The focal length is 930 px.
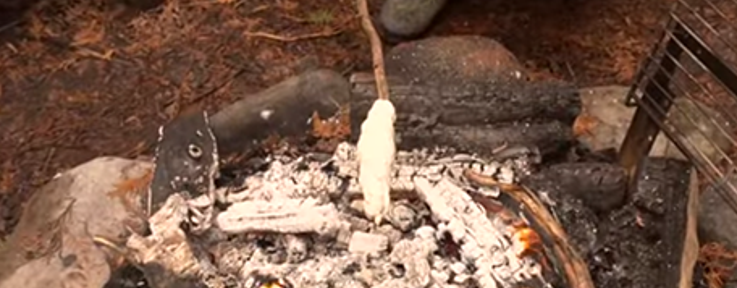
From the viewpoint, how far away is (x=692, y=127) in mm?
2005

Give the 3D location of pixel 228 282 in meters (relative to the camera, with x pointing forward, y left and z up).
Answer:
(1.53, 0.23, -0.23)

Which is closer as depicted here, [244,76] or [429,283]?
[429,283]

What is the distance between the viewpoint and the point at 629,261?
1.60 meters

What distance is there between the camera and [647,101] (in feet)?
5.70

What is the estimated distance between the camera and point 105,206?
2.03m

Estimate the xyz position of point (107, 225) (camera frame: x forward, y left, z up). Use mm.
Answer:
(2006, 561, -175)

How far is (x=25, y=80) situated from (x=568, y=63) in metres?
1.55

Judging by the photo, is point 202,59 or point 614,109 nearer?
point 614,109

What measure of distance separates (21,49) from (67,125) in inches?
14.4

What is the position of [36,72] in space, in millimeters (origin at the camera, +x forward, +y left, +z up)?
(2713, 964, 209)

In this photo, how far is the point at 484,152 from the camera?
5.62ft

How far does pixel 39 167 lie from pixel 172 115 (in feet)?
1.22

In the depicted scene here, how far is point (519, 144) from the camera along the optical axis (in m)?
1.72

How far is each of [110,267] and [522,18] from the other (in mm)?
1464

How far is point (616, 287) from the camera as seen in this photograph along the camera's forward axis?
1.56 meters

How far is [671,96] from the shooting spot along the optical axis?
1.68 m

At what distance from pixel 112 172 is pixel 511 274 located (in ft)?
3.29

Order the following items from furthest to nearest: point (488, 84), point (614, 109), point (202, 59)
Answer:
point (202, 59), point (614, 109), point (488, 84)

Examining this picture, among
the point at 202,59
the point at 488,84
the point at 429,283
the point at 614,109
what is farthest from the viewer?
the point at 202,59

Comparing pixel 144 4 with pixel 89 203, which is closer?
pixel 89 203

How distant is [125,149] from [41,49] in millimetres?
521

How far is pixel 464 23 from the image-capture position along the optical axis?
2.70m
